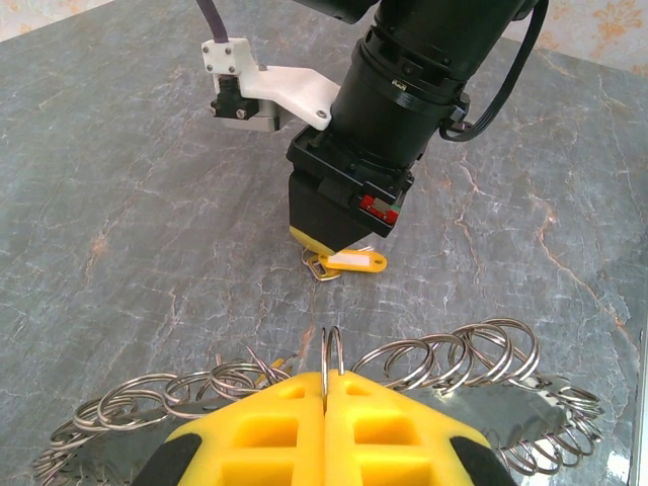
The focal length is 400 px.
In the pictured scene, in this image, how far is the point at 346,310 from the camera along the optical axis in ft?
0.882

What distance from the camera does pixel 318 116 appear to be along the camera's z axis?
0.692 ft

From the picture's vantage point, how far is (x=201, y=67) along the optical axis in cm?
45.9

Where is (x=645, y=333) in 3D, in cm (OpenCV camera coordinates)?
(22.3, 6.1, 26.9)

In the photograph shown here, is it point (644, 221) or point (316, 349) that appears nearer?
point (316, 349)

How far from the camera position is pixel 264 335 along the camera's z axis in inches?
9.98

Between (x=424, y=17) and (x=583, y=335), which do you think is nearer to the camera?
(x=424, y=17)

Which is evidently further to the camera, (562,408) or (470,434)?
(562,408)

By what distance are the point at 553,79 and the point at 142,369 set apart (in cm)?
54.6

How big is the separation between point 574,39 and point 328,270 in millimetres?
559

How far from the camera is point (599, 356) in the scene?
0.256m

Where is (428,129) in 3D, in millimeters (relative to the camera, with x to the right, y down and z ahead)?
(56, -58, 202)

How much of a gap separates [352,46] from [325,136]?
363 mm

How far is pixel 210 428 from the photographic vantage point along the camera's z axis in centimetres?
6.7

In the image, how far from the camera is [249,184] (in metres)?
0.340

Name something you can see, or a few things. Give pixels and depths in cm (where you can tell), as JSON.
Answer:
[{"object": "small yellow-headed flat key", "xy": [359, 263], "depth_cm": 27.7}, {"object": "grey marbled table", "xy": [122, 222], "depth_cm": 30.6}, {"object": "thin silver beaded chain keyring", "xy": [446, 348]}]

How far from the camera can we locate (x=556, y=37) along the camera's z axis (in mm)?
580

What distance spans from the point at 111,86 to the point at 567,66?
55.6cm
